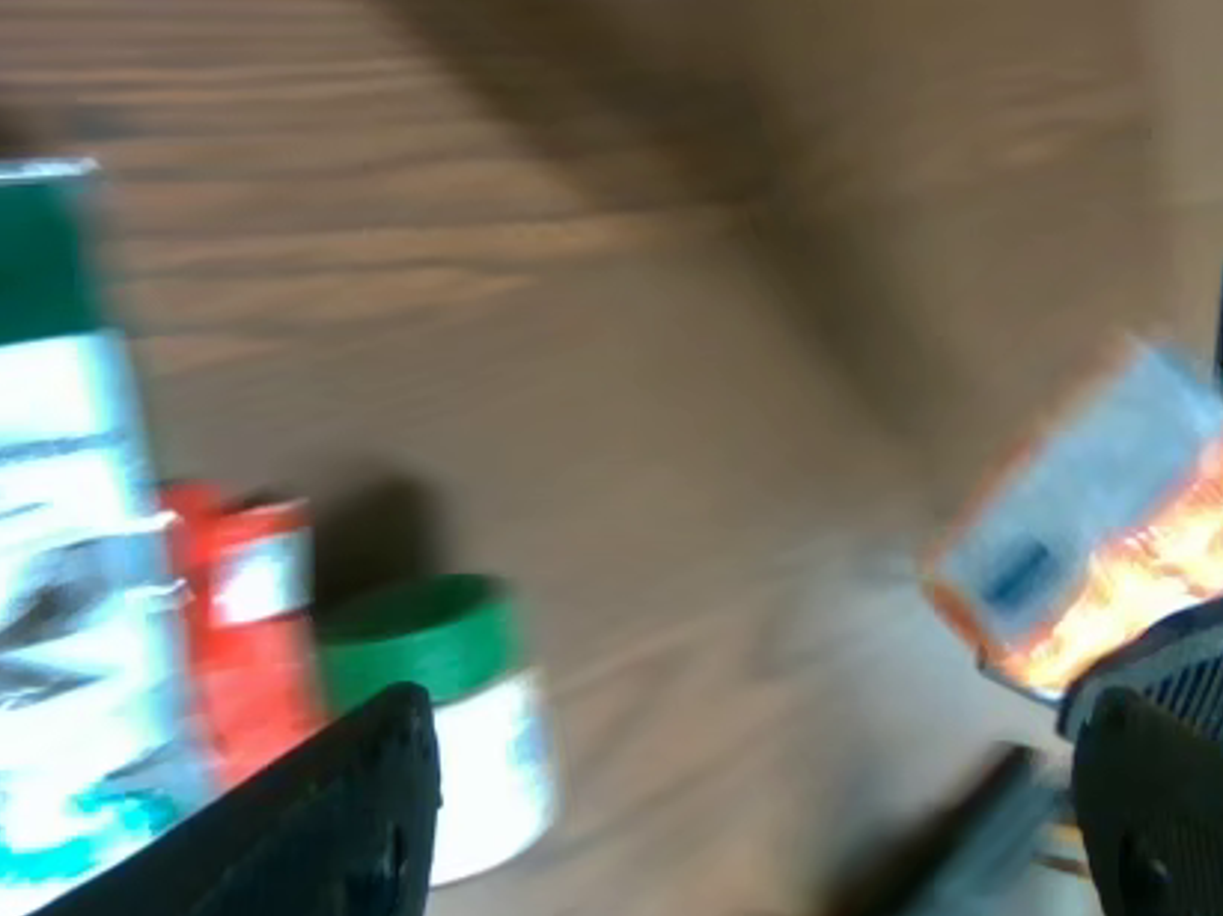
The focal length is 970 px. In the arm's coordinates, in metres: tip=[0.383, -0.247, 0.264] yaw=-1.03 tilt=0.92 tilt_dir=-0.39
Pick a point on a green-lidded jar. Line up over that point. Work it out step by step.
Green-lidded jar: at (429, 631)
Spot straight below the gripper: (113, 540)
Offset right in the picture ~ 0.080 m
Offset up in the picture ~ -0.032 m
Picture right, in the arm's axes = (cos(yaw), sin(yaw)) = (cos(-1.03), sin(-1.03)) = (0.515, -0.857)
Picture up, in the arm's axes = (-sin(yaw), cos(yaw)) = (0.857, 0.515)
Move = offset right * picture right + offset up * picture up = 0.080 * (0.515, -0.857) + (-0.032) * (0.857, 0.515) = (0.014, -0.085) m
New position = tip + move = (0.383, -0.247) + (0.014, -0.085) = (0.397, -0.332) m
Length of the move = sqrt(0.014**2 + (-0.085)**2) = 0.086 m
Lined up before the move (within 0.02 m)? 0.086 >= 0.02, so no
